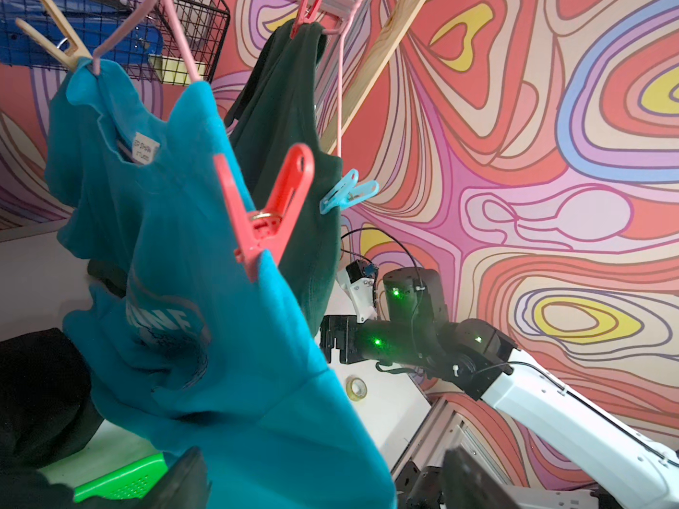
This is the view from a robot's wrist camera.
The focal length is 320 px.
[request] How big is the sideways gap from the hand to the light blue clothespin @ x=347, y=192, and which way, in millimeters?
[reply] It's 24 mm right.
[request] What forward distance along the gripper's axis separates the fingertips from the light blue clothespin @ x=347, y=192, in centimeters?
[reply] Looks like 22.8 cm.
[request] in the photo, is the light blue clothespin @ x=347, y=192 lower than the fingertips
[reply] No.
